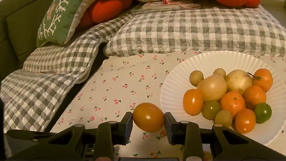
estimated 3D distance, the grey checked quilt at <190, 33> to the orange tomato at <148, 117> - 286 mm
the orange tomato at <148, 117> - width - 31 mm
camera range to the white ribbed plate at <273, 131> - 137 mm
